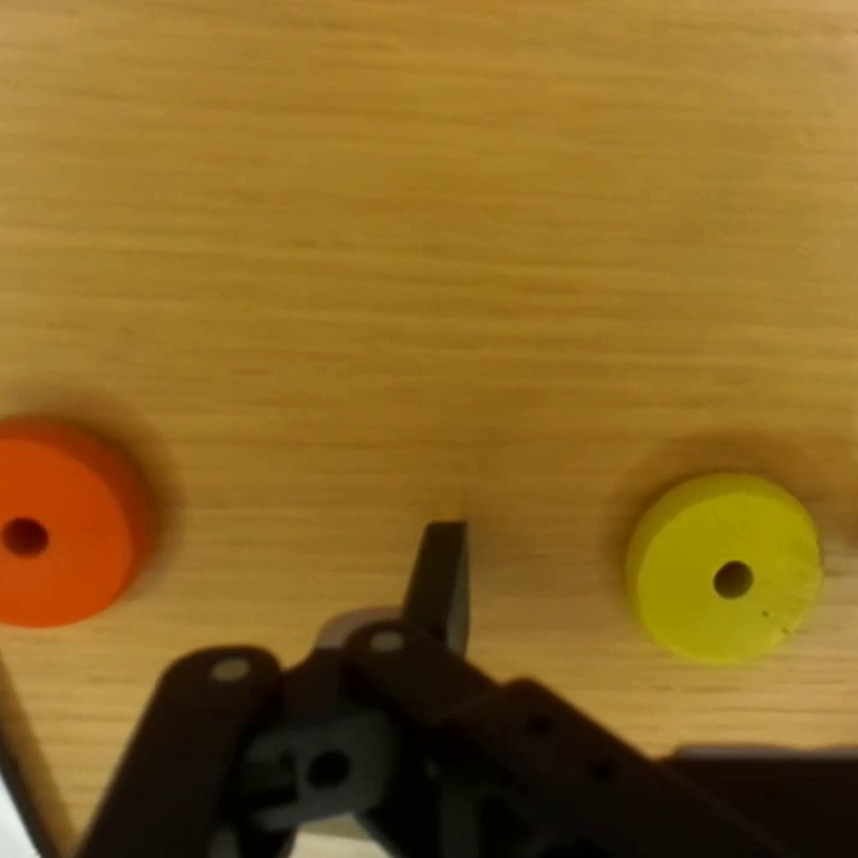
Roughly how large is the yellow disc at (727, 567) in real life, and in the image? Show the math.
Actual size ≈ 3.5 cm
Edge pixels: (628, 580), (819, 556)
Size in pixels = √((819 − 628)² + (580 − 556)²) = 193 px
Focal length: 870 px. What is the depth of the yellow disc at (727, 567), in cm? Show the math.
Distance = focal length × actual size / size in pixels = 870 × 3.5 / 193 = 15.8 cm
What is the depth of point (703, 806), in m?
0.078
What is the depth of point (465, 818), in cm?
9.6
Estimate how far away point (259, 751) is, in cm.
10.0
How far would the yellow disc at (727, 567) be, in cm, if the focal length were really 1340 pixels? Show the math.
Distance = focal length × actual size / size in pixels = 1340 × 3.5 / 193 = 24.3 cm
